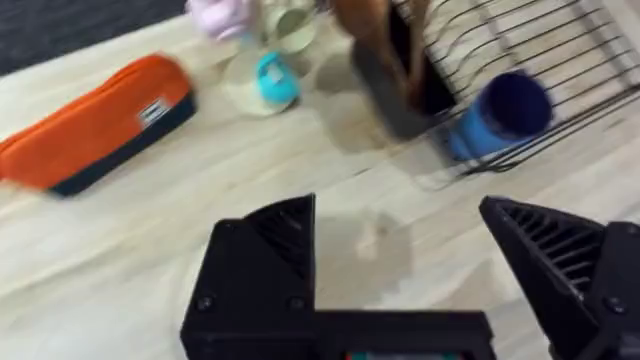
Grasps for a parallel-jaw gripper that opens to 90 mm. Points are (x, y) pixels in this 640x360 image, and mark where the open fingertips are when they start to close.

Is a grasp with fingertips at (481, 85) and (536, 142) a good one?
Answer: Yes

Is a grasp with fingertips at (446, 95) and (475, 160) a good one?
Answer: No

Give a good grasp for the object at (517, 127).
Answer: [[480, 86], [532, 146]]

